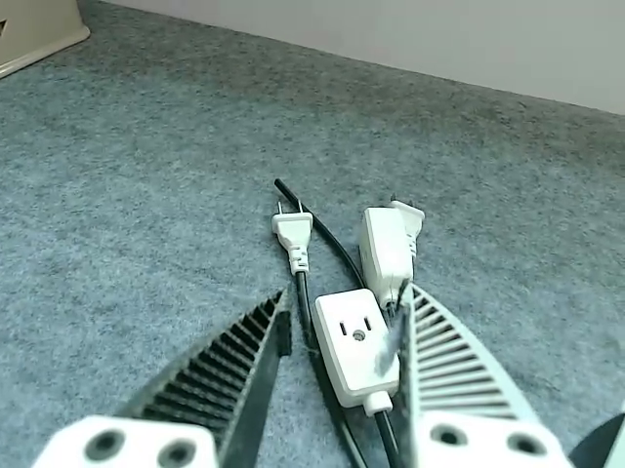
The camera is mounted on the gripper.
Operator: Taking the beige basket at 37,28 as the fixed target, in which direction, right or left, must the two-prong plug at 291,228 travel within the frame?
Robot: Left
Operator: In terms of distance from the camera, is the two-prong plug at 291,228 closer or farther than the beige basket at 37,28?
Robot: Closer
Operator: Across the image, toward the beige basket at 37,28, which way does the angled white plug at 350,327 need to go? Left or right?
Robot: Left
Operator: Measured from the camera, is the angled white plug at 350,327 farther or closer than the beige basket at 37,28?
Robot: Closer
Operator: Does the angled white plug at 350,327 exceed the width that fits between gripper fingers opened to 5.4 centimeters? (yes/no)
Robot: No
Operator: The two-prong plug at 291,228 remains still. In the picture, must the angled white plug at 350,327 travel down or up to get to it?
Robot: Up
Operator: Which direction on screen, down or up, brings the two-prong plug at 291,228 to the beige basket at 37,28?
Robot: Up
